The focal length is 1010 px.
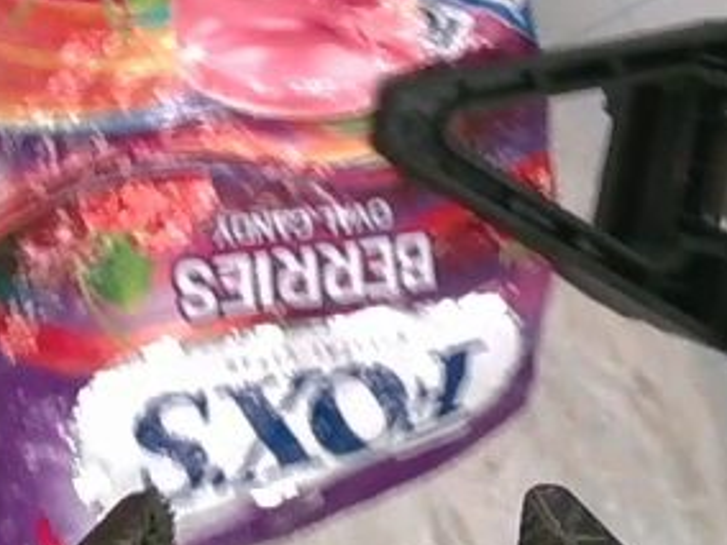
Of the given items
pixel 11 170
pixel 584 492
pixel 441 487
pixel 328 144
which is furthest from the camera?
pixel 584 492

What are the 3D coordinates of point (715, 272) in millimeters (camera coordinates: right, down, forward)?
(68, 0, 197)

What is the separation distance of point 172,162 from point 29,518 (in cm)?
6.6

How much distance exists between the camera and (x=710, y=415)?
1.743ft

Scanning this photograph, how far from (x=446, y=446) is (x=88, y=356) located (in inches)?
3.33

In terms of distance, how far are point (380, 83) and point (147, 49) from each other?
1.87 inches

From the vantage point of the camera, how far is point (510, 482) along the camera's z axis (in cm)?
40.2

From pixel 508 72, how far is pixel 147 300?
0.269 ft

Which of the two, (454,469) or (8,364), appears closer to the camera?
(8,364)

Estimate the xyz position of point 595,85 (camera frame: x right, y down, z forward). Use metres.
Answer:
(0.046, -0.037, 0.197)

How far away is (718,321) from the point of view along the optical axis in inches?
7.79

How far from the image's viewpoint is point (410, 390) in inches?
8.27

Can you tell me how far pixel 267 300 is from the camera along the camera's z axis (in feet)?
0.633

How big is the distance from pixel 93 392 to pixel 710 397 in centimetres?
43.1

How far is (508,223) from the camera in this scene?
0.200m

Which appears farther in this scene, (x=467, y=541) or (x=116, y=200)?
(x=467, y=541)

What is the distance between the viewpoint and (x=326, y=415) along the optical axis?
0.200 metres

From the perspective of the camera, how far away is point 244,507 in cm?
19.7

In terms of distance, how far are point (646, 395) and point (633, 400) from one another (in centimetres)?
1.3

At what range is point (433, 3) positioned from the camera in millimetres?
198

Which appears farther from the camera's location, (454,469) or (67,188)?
(454,469)

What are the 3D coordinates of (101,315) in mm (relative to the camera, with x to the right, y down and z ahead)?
(-46, 8, 177)

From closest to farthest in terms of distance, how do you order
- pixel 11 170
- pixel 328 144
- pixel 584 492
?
pixel 11 170 → pixel 328 144 → pixel 584 492
